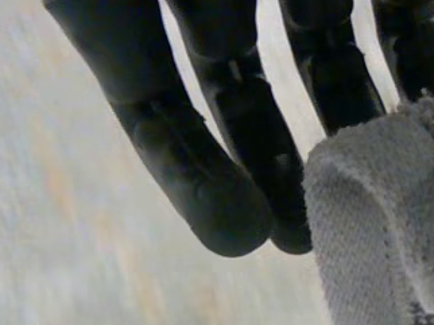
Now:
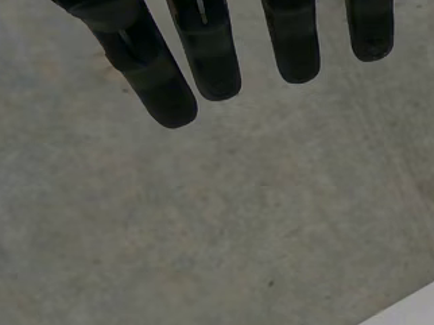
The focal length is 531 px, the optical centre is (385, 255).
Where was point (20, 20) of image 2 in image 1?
[135, 263]
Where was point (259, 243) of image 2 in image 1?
out of view
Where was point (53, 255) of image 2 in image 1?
out of view
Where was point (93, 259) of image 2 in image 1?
out of view
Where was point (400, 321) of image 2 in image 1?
out of view
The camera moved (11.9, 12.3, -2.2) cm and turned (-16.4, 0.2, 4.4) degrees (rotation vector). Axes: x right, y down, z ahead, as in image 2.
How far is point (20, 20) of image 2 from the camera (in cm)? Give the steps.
Match in image 1: (135, 263)
Lens distortion: too large to triangulate
Estimated depth ≈ 56.3 cm
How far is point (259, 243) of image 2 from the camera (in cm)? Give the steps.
Match in image 1: out of view, so can't triangulate
Estimated depth ≈ 64.5 cm
